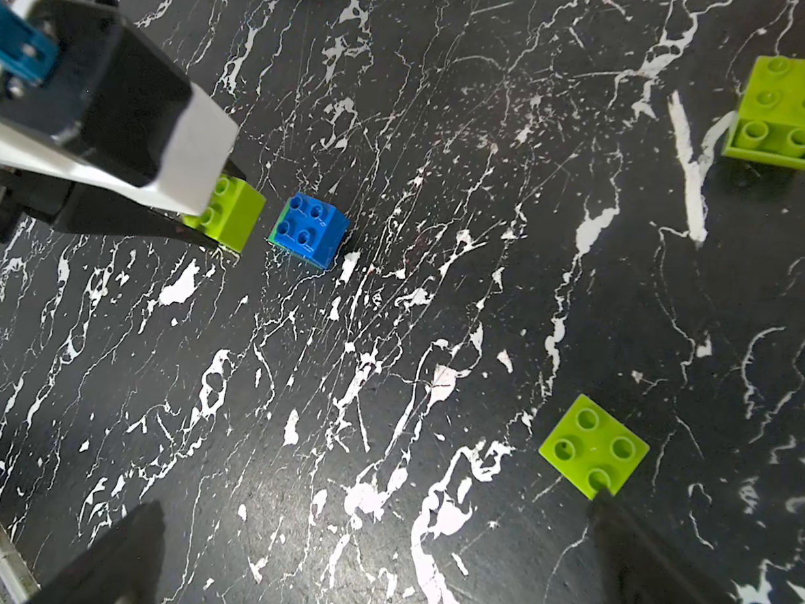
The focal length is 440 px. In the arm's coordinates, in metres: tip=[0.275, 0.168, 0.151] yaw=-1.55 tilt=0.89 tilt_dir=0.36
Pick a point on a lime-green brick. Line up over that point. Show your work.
Lime-green brick: at (791, 89)
Going straight down, the gripper lands at: (491, 486)
Error right in the image ≈ 0.150 m
Error up in the image ≈ 0.158 m
Image right, in the arm's axes = (cos(yaw), sin(yaw)) = (cos(-1.55), sin(-1.55)) = (0.021, -1.000)
Image up, in the arm's axes = (-sin(yaw), cos(yaw)) = (1.000, 0.021)
Move = error right × image right + error up × image up = 0.150 × (0.021, -1.000) + 0.158 × (1.000, 0.021) = (0.161, -0.147) m
Target = tip + move = (0.275, 0.168) + (0.161, -0.147) = (0.436, 0.021) m
Length of the move = √(0.161² + (-0.147)²) = 0.218 m
Lined up before the move (within 0.02 m)? 0.218 ≥ 0.02, so no
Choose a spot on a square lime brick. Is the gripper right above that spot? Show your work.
Square lime brick: at (591, 448)
Going straight down, the gripper lands at: (491, 486)
Error right in the image ≈ 0.047 m
Error up in the image ≈ 0.016 m
Image right, in the arm's axes = (cos(yaw), sin(yaw)) = (cos(-1.55), sin(-1.55)) = (0.021, -1.000)
Image up, in the arm's axes = (-sin(yaw), cos(yaw)) = (1.000, 0.021)
Move = error right × image right + error up × image up = 0.047 × (0.021, -1.000) + 0.016 × (1.000, 0.021) = (0.017, -0.047) m
Target = tip + move = (0.275, 0.168) + (0.017, -0.047) = (0.292, 0.121) m
Length of the move = √(0.017² + (-0.047)²) = 0.050 m
Lined up (within 0.02 m)? 0.050 ≥ 0.02, so no
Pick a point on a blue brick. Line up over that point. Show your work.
Blue brick: at (309, 231)
Going straight down, the gripper lands at: (491, 486)
Error right in the image ≈ -0.096 m
Error up in the image ≈ 0.134 m
Image right, in the arm's axes = (cos(yaw), sin(yaw)) = (cos(-1.55), sin(-1.55)) = (0.021, -1.000)
Image up, in the arm's axes = (-sin(yaw), cos(yaw)) = (1.000, 0.021)
Move = error right × image right + error up × image up = -0.096 × (0.021, -1.000) + 0.134 × (1.000, 0.021) = (0.132, 0.099) m
Target = tip + move = (0.275, 0.168) + (0.132, 0.099) = (0.407, 0.267) m
Length of the move = √(0.132² + 0.099²) = 0.165 m
Lined up before the move (within 0.02 m)? 0.165 ≥ 0.02, so no
